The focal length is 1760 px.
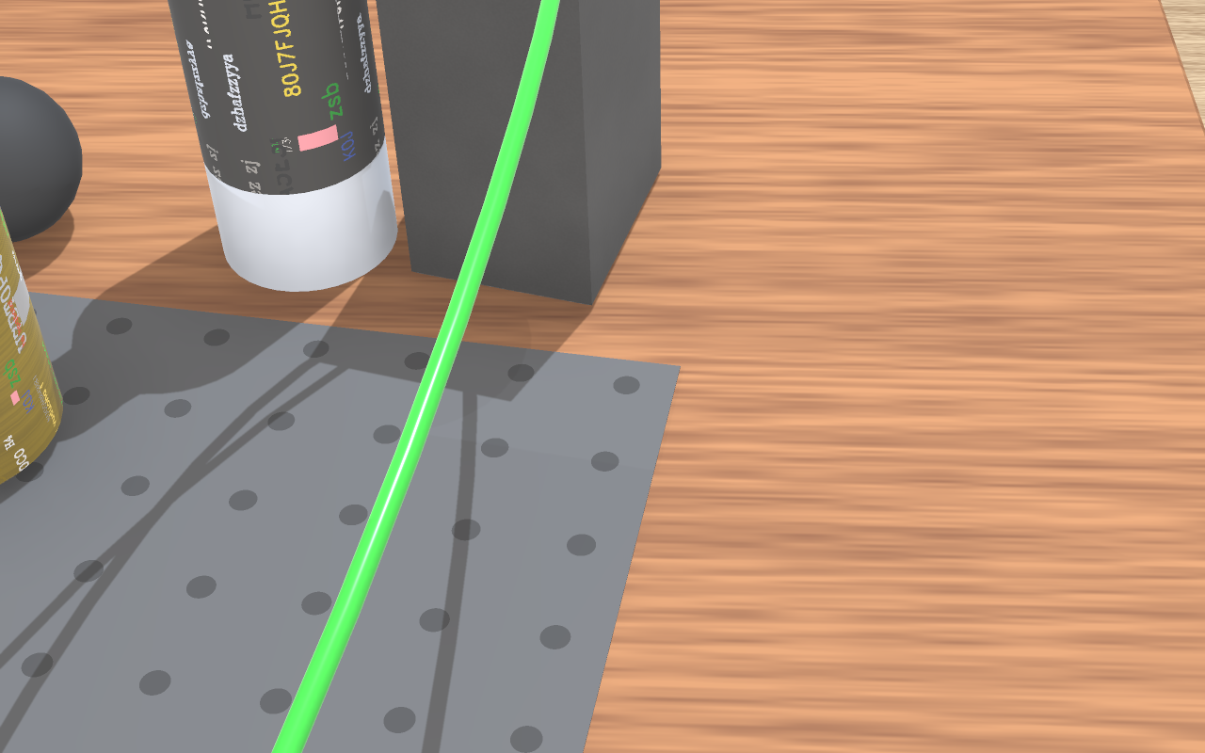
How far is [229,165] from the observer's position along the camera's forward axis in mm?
557

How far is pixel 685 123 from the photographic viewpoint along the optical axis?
2.137ft

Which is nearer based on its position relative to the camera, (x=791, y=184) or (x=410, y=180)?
(x=410, y=180)

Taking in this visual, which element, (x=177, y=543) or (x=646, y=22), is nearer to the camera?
(x=177, y=543)

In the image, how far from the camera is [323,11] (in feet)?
1.717

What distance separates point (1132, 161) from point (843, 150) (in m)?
0.102

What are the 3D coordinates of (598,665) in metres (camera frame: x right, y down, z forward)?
(-0.001, 0.077, 0.466)

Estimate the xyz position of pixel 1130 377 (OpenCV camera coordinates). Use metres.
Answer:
(0.163, 0.000, 0.543)

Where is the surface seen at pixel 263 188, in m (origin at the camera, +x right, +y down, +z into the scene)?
(-0.108, -0.060, 0.558)

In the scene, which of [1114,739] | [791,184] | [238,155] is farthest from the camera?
[791,184]

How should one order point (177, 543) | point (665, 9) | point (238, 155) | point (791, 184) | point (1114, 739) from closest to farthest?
1. point (1114, 739)
2. point (177, 543)
3. point (238, 155)
4. point (791, 184)
5. point (665, 9)

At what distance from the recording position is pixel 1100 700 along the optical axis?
45.4cm

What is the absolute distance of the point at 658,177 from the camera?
627mm

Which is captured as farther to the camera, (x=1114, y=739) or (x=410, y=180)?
(x=410, y=180)

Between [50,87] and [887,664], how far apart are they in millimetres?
408

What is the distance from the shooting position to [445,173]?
1.820 feet

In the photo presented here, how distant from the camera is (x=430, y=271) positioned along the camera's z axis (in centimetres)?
58.5

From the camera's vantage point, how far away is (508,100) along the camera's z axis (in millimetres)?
528

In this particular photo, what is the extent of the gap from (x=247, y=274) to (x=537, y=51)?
260 mm

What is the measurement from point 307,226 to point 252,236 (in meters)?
0.020

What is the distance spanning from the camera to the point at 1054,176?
62.1 cm

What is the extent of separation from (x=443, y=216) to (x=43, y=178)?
13.5 centimetres
